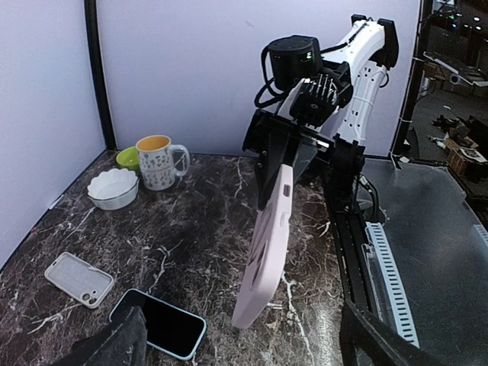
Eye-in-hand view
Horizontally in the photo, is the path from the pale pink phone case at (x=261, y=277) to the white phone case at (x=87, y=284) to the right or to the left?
Left
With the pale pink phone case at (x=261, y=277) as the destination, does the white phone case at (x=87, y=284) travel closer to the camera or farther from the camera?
Closer
